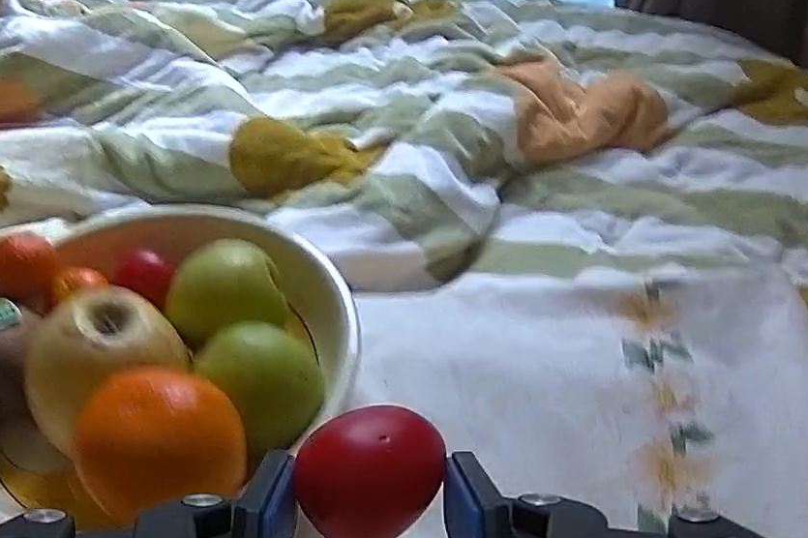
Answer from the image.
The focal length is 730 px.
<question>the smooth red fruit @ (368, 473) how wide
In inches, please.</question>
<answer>1.2 inches</answer>
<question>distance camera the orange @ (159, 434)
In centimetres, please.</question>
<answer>21.3 centimetres</answer>
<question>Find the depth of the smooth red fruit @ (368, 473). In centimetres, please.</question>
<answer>13.4 centimetres</answer>
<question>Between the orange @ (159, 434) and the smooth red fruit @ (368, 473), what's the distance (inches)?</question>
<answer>4.0 inches</answer>
